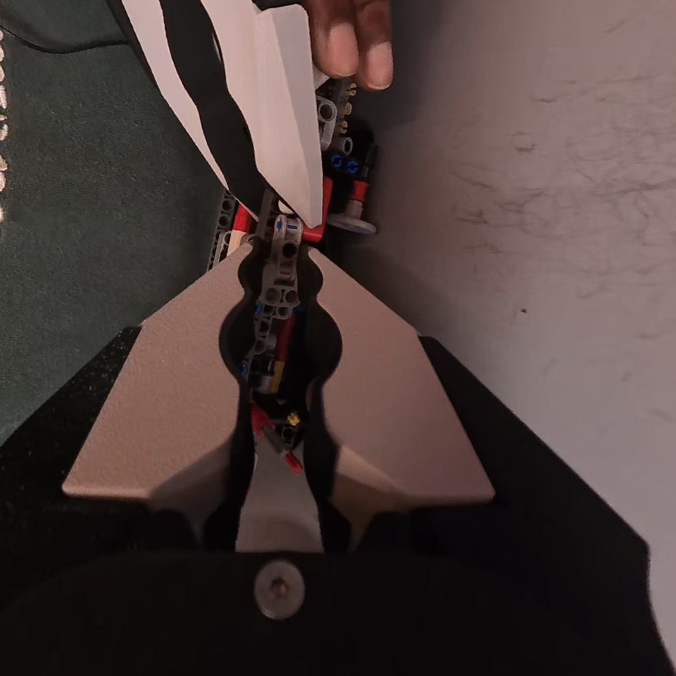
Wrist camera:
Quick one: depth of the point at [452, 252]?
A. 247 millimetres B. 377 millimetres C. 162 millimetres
C. 162 millimetres
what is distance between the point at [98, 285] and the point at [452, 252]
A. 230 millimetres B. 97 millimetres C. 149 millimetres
C. 149 millimetres
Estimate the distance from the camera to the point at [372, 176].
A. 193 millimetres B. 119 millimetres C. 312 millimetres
A. 193 millimetres
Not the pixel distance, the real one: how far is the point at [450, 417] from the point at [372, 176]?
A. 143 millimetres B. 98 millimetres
A. 143 millimetres
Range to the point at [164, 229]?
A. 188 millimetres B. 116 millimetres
A. 188 millimetres
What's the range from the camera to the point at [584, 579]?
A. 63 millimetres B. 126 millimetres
A. 63 millimetres
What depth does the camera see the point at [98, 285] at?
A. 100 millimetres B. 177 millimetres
B. 177 millimetres
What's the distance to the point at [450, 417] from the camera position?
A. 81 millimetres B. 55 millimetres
A. 81 millimetres
